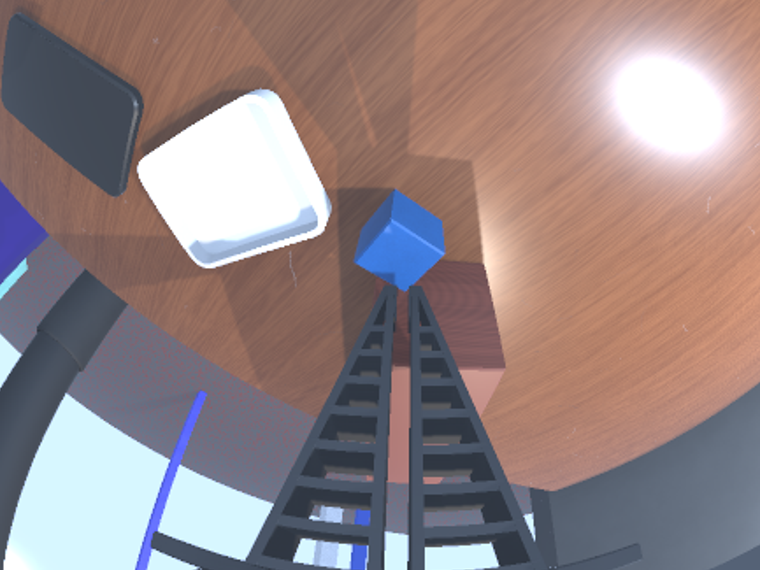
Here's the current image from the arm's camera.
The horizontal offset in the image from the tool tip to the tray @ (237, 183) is 8.7 centimetres to the left.
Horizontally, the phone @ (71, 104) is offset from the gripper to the left.
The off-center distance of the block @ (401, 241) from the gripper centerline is 0.1 centimetres to the left.
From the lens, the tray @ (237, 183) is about 16.8 centimetres away.
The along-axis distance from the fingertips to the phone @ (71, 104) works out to 3.6 centimetres.
